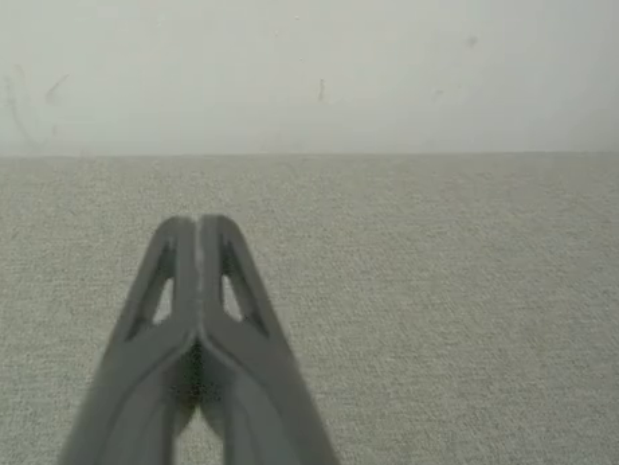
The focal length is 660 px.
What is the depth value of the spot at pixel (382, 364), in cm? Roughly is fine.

Roughly 29 cm from the viewpoint.

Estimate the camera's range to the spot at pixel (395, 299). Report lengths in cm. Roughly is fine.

It's about 33 cm away.

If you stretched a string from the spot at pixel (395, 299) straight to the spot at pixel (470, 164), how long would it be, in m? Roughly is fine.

0.18 m or so.

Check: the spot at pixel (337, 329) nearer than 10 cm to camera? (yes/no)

No.

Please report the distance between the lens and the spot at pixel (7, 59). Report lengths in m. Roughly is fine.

Its depth is about 0.51 m.

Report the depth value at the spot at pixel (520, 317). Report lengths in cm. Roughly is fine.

33 cm from the camera.

